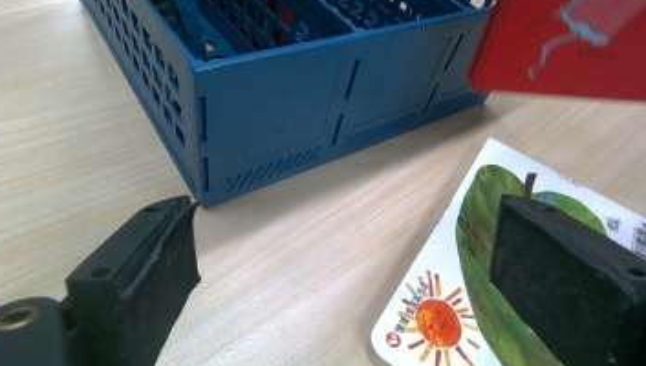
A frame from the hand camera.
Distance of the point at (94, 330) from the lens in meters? 0.062 m
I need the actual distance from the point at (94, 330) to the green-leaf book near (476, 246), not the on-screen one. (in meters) 0.198 m
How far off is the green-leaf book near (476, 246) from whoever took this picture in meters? 0.219 m
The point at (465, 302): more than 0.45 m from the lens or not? no
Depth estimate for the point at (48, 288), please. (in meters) 0.170 m
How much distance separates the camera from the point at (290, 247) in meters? 0.210 m
